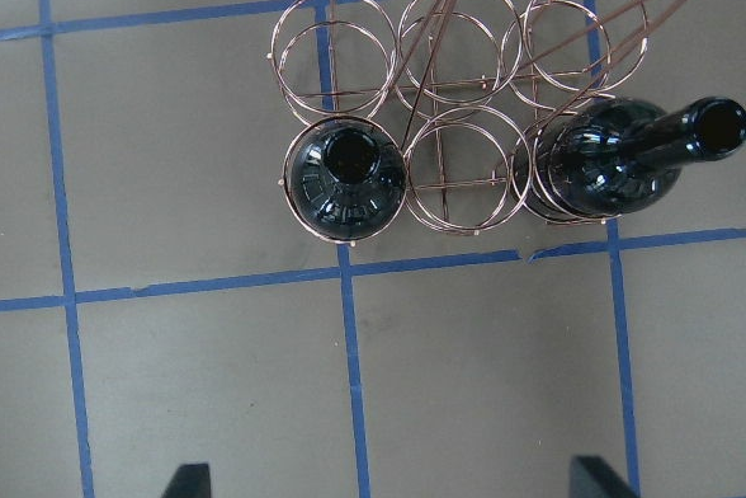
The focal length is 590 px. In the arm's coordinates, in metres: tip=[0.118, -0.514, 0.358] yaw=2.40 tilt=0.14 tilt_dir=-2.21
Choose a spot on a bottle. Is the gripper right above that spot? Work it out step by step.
Bottle: pixel (614, 159)
Where the gripper would land: (364, 339)
Error right in the picture ≈ 0.144 m
Error up in the picture ≈ 0.120 m
Picture right, in the arm's axes = (cos(yaw), sin(yaw)) = (cos(2.40), sin(2.40)) = (-0.737, 0.675)
Picture up, in the arm's axes = (-sin(yaw), cos(yaw)) = (-0.675, -0.737)
Move = error right × picture right + error up × picture up = 0.144 × (-0.737, 0.675) + 0.120 × (-0.675, -0.737) = (-0.187, 0.009) m
Goal = tip + move = (0.118, -0.514) + (-0.187, 0.009) = (-0.069, -0.505) m
Distance to move = √((-0.187)² + 0.009²) = 0.187 m
Lined up (within 0.02 m)? 0.187 ≥ 0.02, so no
